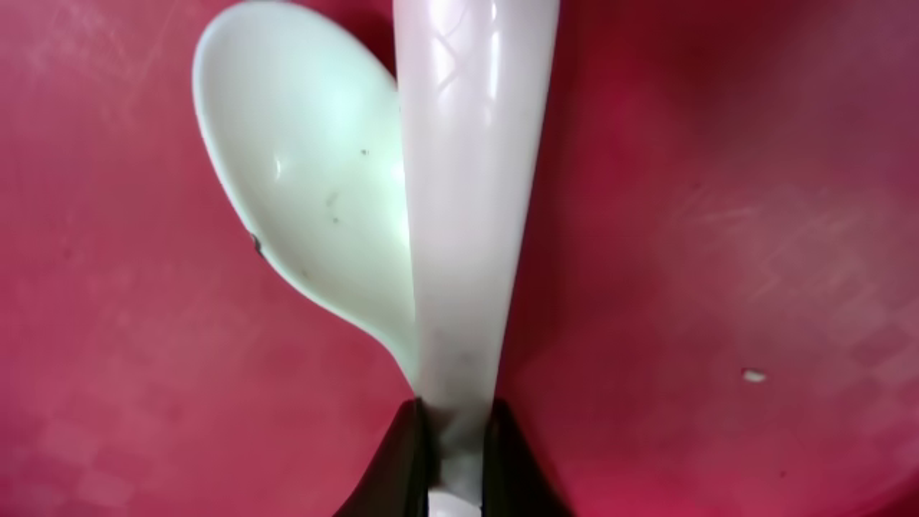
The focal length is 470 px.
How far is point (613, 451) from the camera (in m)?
0.126
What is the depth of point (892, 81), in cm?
8.2
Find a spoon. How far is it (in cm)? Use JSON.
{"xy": [292, 85], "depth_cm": 6.9}
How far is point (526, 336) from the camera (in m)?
0.105
